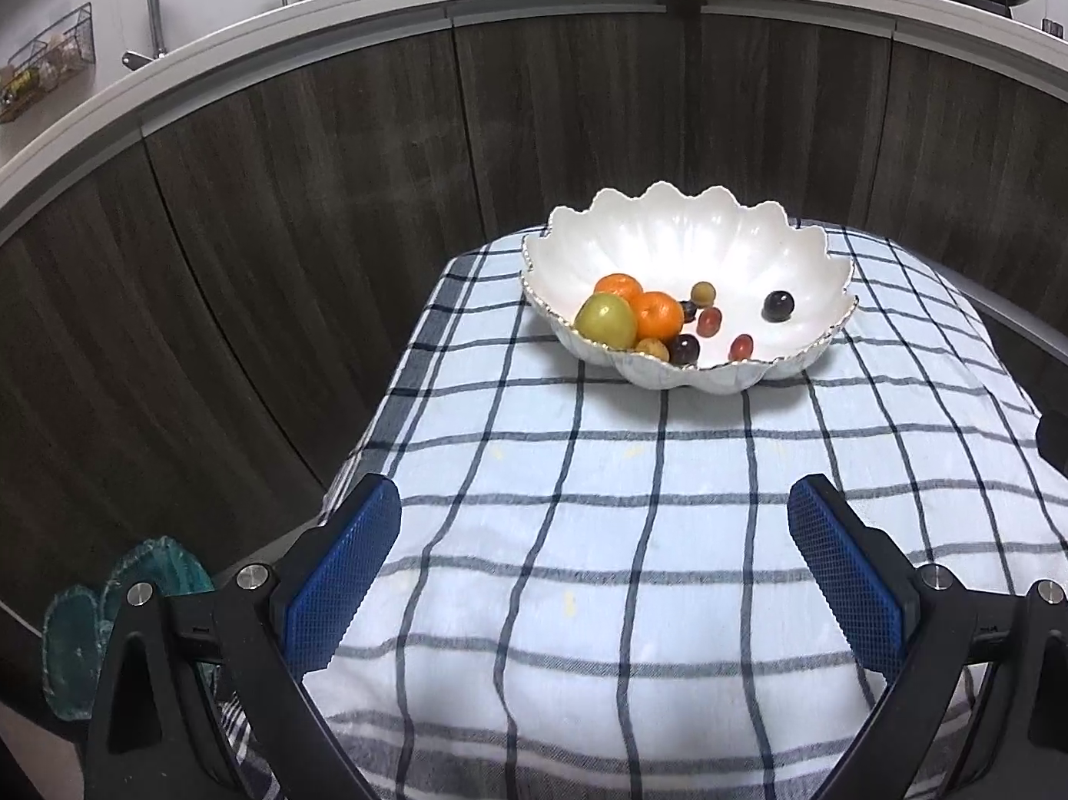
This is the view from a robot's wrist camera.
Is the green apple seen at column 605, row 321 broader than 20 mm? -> Yes
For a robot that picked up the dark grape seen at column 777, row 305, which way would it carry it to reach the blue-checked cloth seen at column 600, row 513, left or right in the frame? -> Left
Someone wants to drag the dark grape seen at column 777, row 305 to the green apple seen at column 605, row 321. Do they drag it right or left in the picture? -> Left
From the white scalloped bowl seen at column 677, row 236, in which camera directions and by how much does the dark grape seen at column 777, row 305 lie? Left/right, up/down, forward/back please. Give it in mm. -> 71 mm to the right, 79 mm down, 94 mm back
